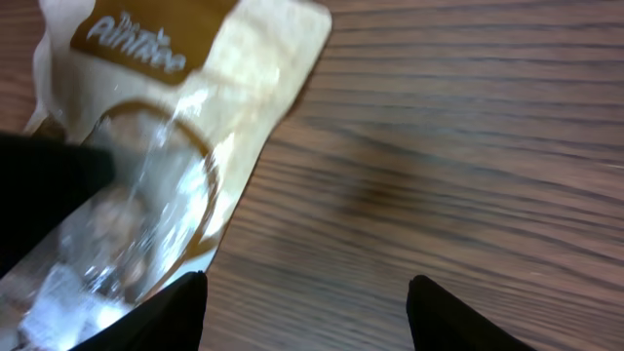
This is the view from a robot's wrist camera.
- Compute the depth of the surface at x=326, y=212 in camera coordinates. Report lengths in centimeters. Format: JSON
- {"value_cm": 14.8}
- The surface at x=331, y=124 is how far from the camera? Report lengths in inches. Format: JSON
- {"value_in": 5.8}
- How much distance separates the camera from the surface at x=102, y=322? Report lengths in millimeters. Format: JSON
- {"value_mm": 166}
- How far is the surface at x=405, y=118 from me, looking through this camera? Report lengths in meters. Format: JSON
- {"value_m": 0.139}
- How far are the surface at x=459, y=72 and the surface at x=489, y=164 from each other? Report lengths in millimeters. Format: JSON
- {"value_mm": 41}
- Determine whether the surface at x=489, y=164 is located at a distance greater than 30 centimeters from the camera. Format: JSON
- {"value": false}
